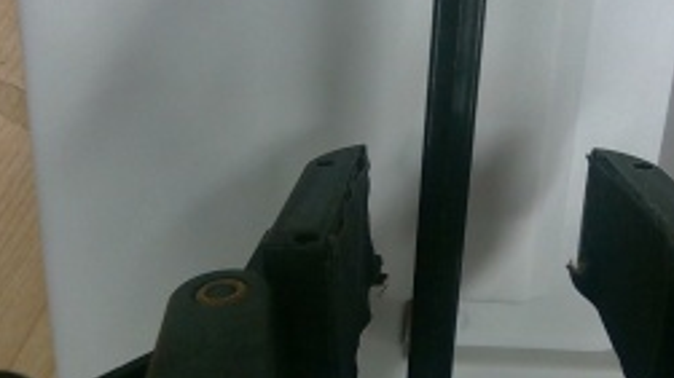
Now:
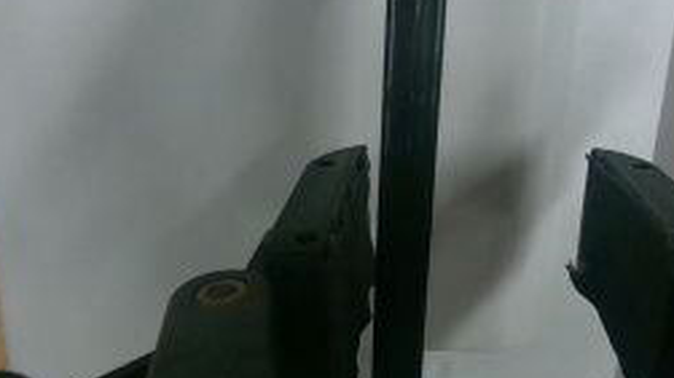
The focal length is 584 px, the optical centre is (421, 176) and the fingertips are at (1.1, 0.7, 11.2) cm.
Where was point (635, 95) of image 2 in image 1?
[647, 64]
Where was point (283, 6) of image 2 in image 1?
out of view
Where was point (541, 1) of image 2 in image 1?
out of view
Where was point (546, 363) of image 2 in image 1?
[555, 319]
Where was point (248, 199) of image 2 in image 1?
[270, 176]
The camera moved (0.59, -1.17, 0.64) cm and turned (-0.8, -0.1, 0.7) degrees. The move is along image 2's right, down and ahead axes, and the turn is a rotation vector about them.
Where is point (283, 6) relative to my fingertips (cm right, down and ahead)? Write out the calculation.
Same point in image 1: out of view, so can't triangulate
Depth by eye ≈ 11.9 cm
Right of the camera = (x − centre x) × depth / focal length = (283 − 421) × 11.9 / 584 = -2.8 cm
Down from the camera = (y − centre y) × depth / focal length = (6 − 176) × 11.9 / 584 = -3.5 cm
Offset = (right, down, depth) − fingertips = (-2.8, -3.5, 11.9) − (1.1, 0.7, 11.2) = (-3.9, -4.2, 0.7) cm
If I closed now, would that point be between the fingertips? no
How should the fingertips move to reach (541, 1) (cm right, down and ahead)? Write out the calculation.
Same point in image 1: out of view, so can't triangulate
Depth by eye ≈ 12.1 cm
Right of the camera = (x − centre x) × depth / focal length = (541 − 421) × 12.1 / 584 = 2.5 cm
Down from the camera = (y − centre y) × depth / focal length = (1 − 176) × 12.1 / 584 = -3.6 cm
Offset = (right, down, depth) − fingertips = (2.5, -3.6, 12.1) − (1.1, 0.7, 11.2) = (1.4, -4.3, 0.9) cm
If I closed now, would that point be between the fingertips? no
